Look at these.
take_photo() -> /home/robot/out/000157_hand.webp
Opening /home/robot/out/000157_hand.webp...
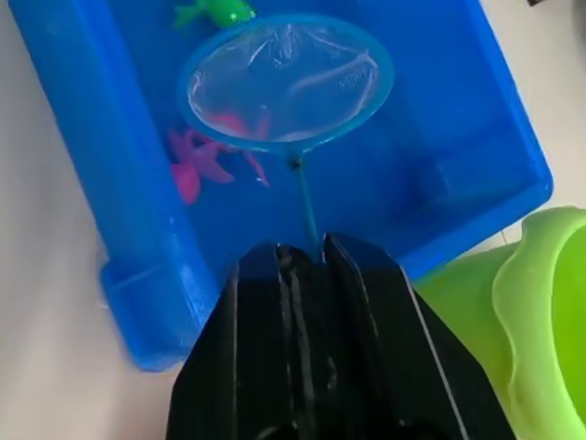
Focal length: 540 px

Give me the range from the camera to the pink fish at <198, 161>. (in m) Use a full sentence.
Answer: The pink fish at <198, 161> appears at a camera distance of 0.219 meters.
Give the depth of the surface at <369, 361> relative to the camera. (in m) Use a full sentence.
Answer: Looking through the camera, the surface at <369, 361> is about 0.062 meters away.
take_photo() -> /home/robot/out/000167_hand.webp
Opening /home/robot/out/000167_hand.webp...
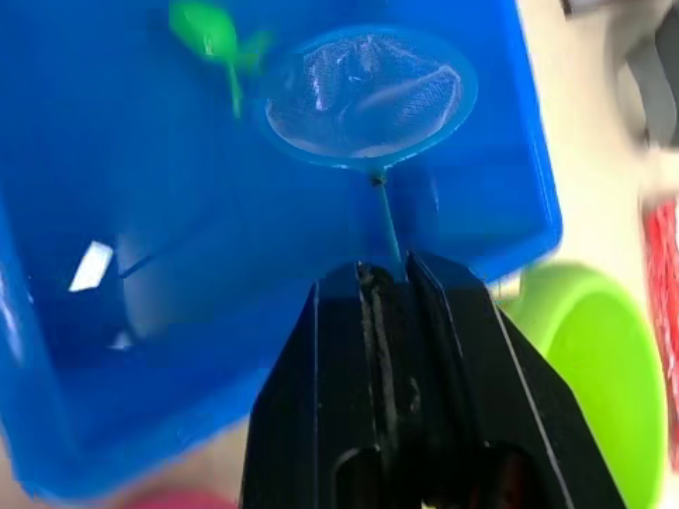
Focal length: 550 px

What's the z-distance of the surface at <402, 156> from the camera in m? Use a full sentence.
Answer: From where the picture was taken, the surface at <402, 156> is about 0.183 meters away.
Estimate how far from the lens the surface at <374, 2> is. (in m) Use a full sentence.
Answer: The surface at <374, 2> is at a depth of 0.242 meters.
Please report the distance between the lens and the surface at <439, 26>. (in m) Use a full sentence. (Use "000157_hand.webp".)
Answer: The estimated depth of the surface at <439, 26> from the camera is 0.271 meters.
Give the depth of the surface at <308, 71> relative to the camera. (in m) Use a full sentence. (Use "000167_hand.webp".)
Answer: In camera coordinates, the surface at <308, 71> has a depth of 0.191 meters.
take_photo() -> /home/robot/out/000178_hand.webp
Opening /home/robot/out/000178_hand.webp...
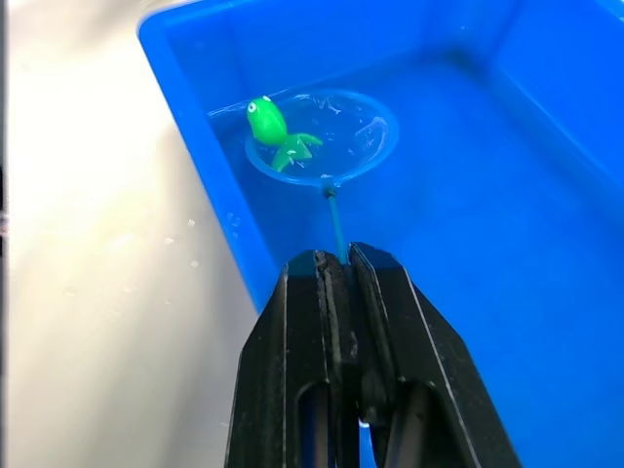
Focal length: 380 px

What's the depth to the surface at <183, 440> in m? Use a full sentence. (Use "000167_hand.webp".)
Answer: The range from the camera to the surface at <183, 440> is 0.120 meters.
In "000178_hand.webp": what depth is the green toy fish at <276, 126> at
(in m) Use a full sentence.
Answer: The green toy fish at <276, 126> appears at a camera distance of 0.179 meters.
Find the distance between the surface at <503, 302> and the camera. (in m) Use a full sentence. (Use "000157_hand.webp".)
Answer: The surface at <503, 302> has a depth from the camera of 0.208 meters.
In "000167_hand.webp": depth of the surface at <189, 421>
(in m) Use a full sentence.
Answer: In camera coordinates, the surface at <189, 421> has a depth of 0.123 meters.
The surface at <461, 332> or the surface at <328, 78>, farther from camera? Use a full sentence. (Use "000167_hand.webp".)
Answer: Measured from the camera, the farther of the surface at <461, 332> and the surface at <328, 78> is the surface at <328, 78>.
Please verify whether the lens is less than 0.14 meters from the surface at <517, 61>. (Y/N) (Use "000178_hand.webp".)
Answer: N
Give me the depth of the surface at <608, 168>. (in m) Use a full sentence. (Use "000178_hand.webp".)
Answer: Along the camera's viewing axis, the surface at <608, 168> is 0.201 meters out.
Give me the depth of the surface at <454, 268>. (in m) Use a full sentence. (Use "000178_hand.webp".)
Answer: The distance between the lens and the surface at <454, 268> is 0.190 meters.
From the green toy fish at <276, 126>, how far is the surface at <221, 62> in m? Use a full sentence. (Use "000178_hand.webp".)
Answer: The distance from the green toy fish at <276, 126> to the surface at <221, 62> is 0.053 meters.
